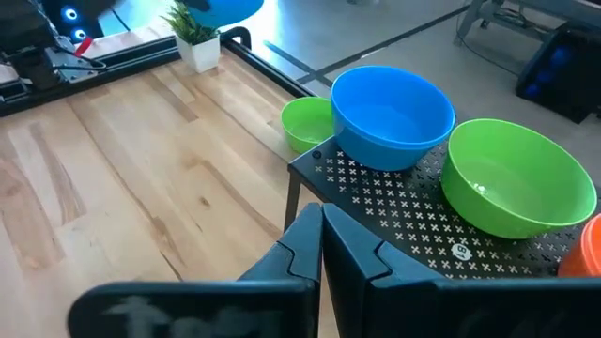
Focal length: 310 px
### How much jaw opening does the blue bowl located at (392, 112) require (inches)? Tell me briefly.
The breadth of the blue bowl located at (392, 112) is about 4.5 in.

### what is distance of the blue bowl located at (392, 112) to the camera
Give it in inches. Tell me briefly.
From the lens, the blue bowl located at (392, 112) is about 13.6 in away.

